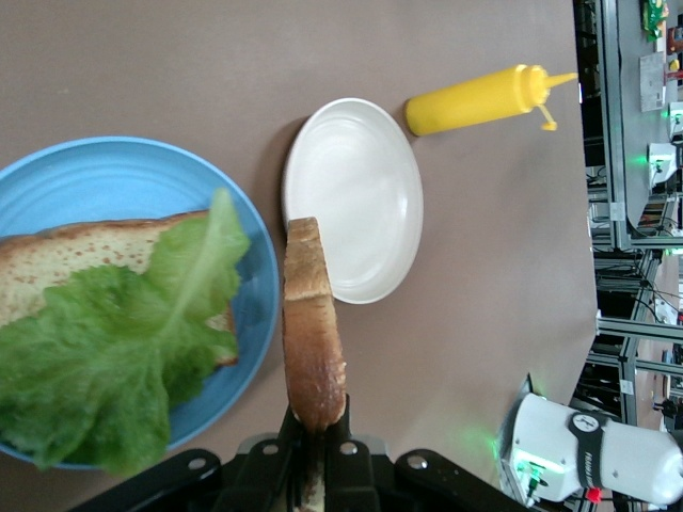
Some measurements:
What's the extra depth of the point at (348, 213) beyond the point at (440, 495) in cm?
32.6 cm
How far from the camera would you say the point at (408, 40) is in cm?
50.2 cm
distance from camera to the point at (259, 416) in cm?
35.7 cm
Could you check which is nearer to the camera, the point at (8, 132) or the point at (426, 282)?
the point at (8, 132)
